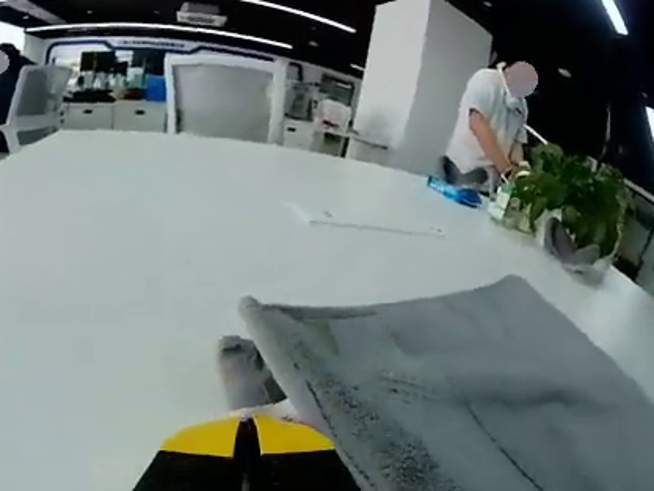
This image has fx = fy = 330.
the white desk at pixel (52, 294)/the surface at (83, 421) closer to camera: The surface at (83, 421)
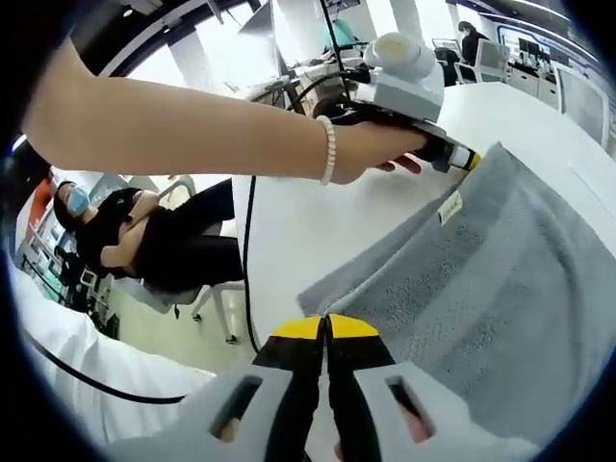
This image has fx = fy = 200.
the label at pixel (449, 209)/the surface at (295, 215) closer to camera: The label at pixel (449, 209)
